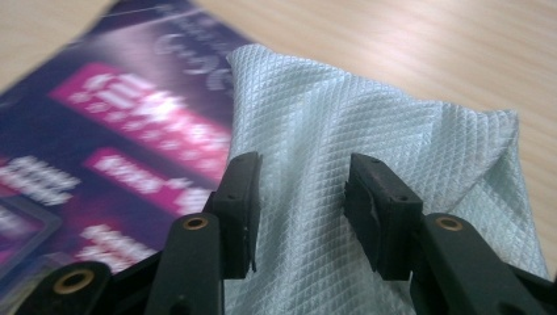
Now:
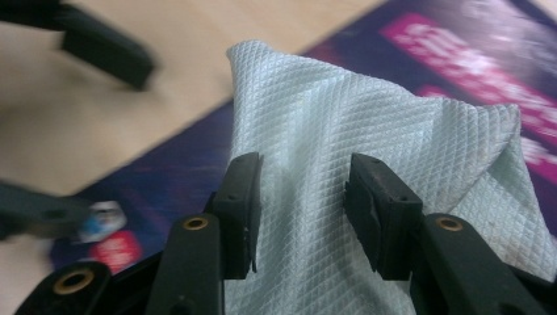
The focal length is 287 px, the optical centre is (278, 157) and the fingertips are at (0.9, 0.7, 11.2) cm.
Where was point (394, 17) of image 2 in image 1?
[71, 73]
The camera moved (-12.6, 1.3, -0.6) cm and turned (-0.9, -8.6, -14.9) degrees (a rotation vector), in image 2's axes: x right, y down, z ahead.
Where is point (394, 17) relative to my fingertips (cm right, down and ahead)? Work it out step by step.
In image 1: (71, 73)
Lens distortion: small
Without the rotation = (71, 73) rotated by (0.9, 8.6, 14.9) degrees = (155, 34)
Disparity in x = 155 − 394 = -239 px
Pixels from centre = 155 − 278 = -123 px
Depth = (focal length × move right − pixels from centre × move ahead) / disparity = (287 × (-12.6) − (-123) × (-0.6)) / (-239) = (-3616.2 − 73.8) / (-239) = -3690 / (-239) = 15.4 cm
Right of the camera = (x − centre x) × depth / focal length = (394 − 278) × 15.4 / 287 = 6.2 cm
Down from the camera = (y − centre y) × depth / focal length = (17 − 157) × 15.4 / 287 = -7.5 cm
From the fingertips = (right, down, depth) − fingertips = (6.2, -7.5, 15.4) − (0.9, 0.7, 11.2) = (5.3, -8.2, 4.2) cm
If I closed now, would that point be between the fingertips? no
